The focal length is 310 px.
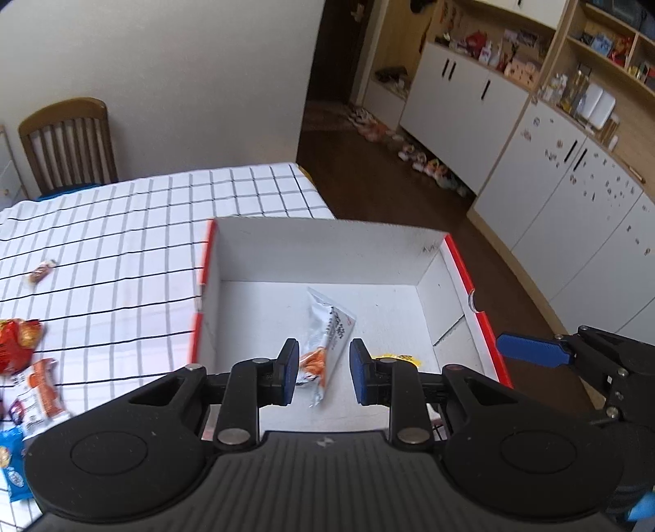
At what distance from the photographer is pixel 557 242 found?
1281 millimetres

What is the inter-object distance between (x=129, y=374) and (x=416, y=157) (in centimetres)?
229.8

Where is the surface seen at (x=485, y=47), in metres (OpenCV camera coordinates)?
(1.166, -1.634, 1.546)

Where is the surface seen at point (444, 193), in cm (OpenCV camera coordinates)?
(85.3, -56.2, 202.0)

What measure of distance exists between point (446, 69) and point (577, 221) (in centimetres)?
132.1

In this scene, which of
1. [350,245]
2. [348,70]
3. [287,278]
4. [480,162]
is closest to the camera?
[350,245]

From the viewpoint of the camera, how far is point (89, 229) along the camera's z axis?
14.82 inches

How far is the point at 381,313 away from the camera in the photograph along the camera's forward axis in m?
0.382

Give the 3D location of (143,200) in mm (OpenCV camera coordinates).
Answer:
(-303, -119, 436)

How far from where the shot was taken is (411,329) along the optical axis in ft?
1.233

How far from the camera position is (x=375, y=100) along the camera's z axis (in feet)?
8.031

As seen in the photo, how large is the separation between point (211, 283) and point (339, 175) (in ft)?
5.761

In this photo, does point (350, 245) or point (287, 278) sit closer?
point (350, 245)

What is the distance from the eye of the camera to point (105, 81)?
0.691 m

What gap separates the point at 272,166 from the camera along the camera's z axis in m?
0.548

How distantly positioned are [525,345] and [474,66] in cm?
202.2

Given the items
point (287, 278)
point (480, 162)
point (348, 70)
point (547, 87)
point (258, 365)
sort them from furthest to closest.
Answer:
point (348, 70), point (480, 162), point (547, 87), point (287, 278), point (258, 365)

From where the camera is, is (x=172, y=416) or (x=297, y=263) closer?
(x=172, y=416)

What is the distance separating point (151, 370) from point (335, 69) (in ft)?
9.647

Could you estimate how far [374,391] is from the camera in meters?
0.096

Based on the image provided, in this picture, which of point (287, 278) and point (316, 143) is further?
point (316, 143)

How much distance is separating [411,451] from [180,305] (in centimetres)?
34.3

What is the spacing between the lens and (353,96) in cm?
263.4
